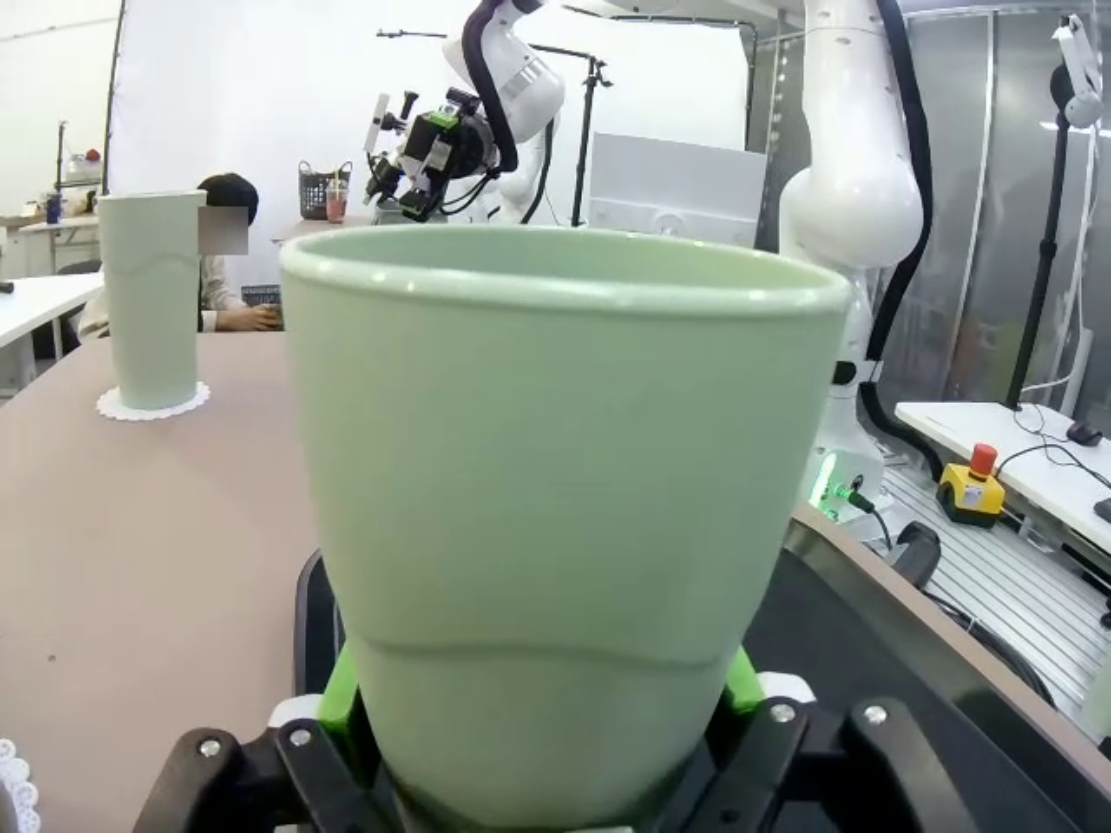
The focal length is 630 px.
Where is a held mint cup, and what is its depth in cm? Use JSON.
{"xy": [556, 521], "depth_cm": 6.3}
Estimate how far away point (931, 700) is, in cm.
21.3
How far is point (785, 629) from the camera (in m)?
0.256
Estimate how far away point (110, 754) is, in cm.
14.7
